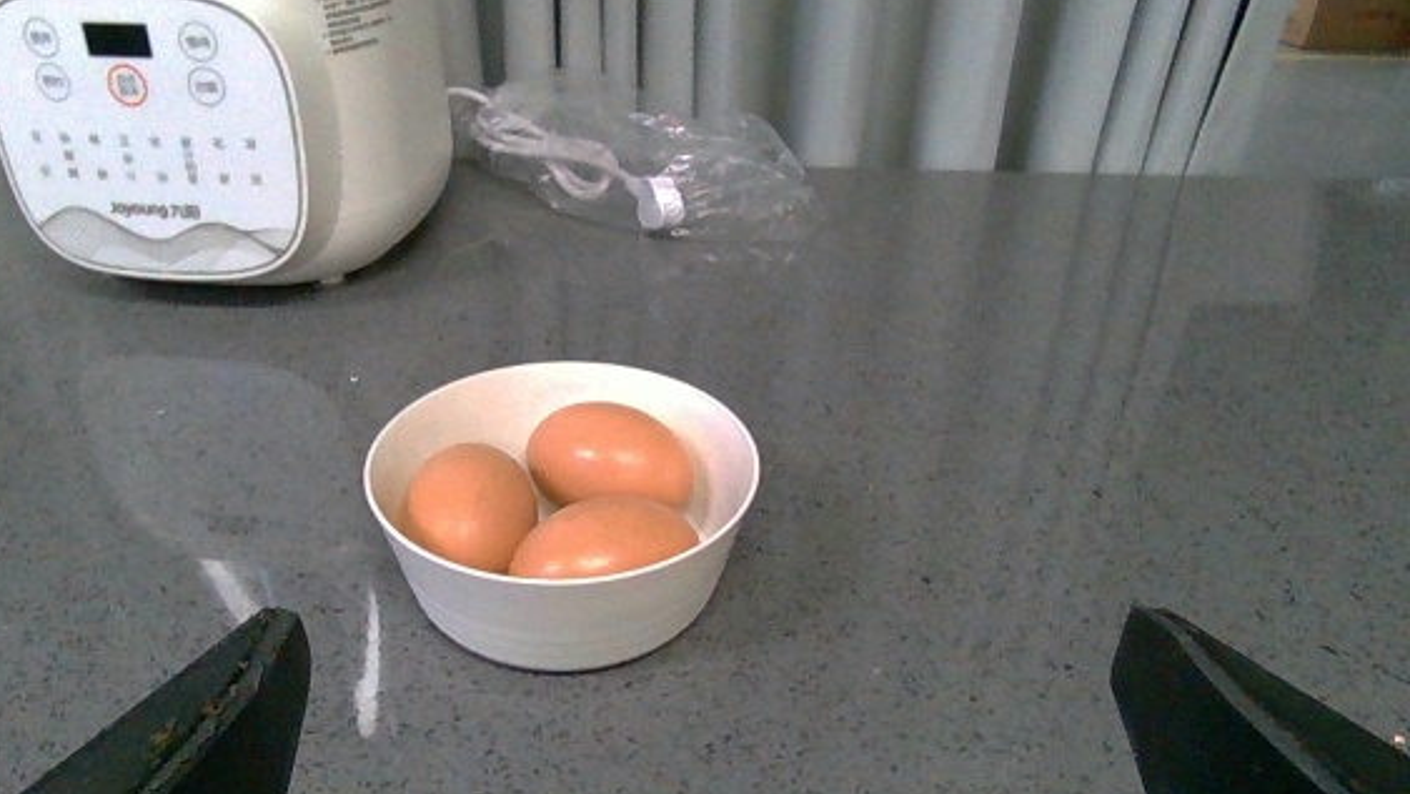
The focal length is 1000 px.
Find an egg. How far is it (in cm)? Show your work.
Position in the image: (599, 537)
Edge pixels: (519, 545), (693, 526)
Span in pixels = √((693 - 519)² + (545 - 526)²) = 175 px
Physical span ≈ 5.0 cm
Distance = focal length · physical span / span in pixels = 1000 · 5.0 / 175 = 28.6 cm
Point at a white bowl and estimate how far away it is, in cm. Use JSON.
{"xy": [604, 619], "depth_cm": 26.8}
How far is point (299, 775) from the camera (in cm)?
25.8
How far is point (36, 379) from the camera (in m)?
0.443
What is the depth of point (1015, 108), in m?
0.711
